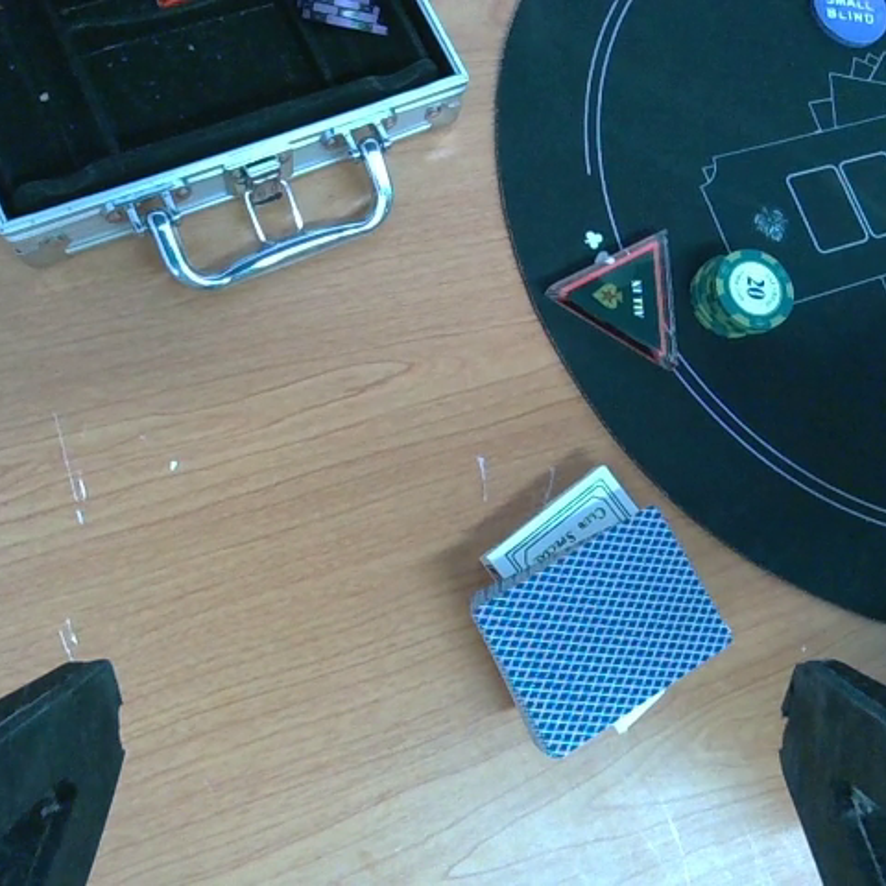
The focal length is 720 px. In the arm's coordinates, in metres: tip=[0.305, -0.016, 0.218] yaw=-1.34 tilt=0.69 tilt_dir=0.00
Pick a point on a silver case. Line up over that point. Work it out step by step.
Silver case: pixel (255, 174)
Going straight down, the gripper lands at: (361, 648)
Gap right in the image: about -0.050 m
Gap up in the image: about 0.189 m
Image right, in the arm's axes = (cos(yaw), sin(yaw)) = (cos(-1.34), sin(-1.34)) = (0.229, -0.973)
Image up, in the arm's axes = (-sin(yaw), cos(yaw)) = (0.973, 0.229)
Move = gap right * image right + gap up * image up = -0.050 * (0.229, -0.973) + 0.189 * (0.973, 0.229) = (0.172, 0.092) m
Target = tip + move = (0.305, -0.016) + (0.172, 0.092) = (0.477, 0.076) m
Distance to move = sqrt(0.172^2 + 0.092^2) = 0.195 m
Already lined up (within 0.02 m)? 0.195 >= 0.02, so no
